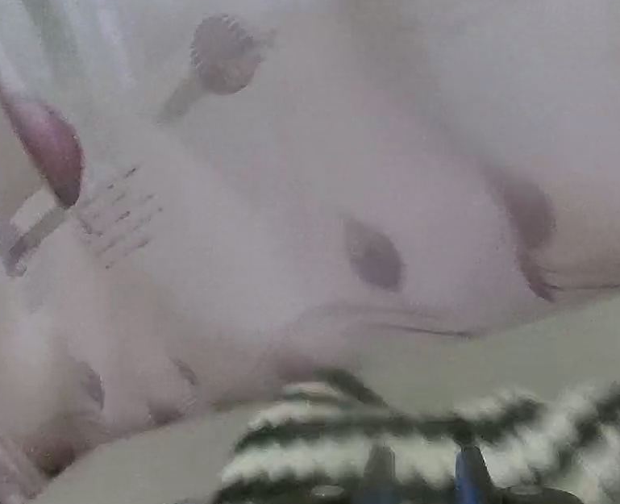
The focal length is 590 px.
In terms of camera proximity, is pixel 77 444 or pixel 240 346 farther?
pixel 77 444

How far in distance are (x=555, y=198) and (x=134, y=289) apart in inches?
16.99

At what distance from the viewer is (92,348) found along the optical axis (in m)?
0.783

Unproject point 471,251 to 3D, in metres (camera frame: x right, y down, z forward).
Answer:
(0.135, -0.002, 0.498)

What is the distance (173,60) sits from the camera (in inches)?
21.58

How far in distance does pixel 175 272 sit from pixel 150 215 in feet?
0.211

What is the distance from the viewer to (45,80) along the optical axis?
565 millimetres

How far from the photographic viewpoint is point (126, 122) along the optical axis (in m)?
0.571

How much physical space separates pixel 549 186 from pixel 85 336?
0.624 meters

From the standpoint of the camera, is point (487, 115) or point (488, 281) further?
point (488, 281)

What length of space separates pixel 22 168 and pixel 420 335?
0.539m

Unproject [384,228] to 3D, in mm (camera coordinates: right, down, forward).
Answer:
(65, -21, 528)

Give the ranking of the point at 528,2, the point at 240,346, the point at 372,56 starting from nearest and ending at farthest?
the point at 528,2 < the point at 372,56 < the point at 240,346

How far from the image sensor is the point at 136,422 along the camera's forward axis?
802 mm

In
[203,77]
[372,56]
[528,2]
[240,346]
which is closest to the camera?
[528,2]

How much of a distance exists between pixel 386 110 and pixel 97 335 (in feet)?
1.620

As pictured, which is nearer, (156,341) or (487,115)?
(487,115)

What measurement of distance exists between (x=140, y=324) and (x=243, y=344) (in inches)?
5.25

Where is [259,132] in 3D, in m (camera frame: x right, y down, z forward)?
(-0.048, -0.108, 0.542)

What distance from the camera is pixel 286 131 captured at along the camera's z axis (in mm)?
532

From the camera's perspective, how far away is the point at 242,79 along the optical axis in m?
0.530

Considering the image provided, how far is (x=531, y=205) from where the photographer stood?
0.438 meters

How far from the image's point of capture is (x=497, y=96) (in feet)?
1.336
